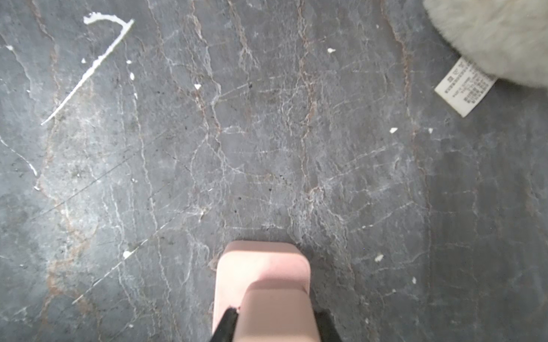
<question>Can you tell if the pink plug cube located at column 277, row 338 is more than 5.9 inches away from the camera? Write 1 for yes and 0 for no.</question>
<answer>0</answer>
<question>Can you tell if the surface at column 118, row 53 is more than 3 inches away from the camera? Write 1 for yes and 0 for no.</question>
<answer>1</answer>
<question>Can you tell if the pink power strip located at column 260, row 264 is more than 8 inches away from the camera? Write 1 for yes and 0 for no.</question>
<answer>0</answer>
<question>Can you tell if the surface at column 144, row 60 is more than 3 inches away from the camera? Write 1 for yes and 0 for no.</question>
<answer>1</answer>
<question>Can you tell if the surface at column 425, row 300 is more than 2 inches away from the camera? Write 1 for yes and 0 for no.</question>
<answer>1</answer>
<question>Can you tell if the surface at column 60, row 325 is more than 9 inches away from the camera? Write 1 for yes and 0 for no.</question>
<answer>0</answer>
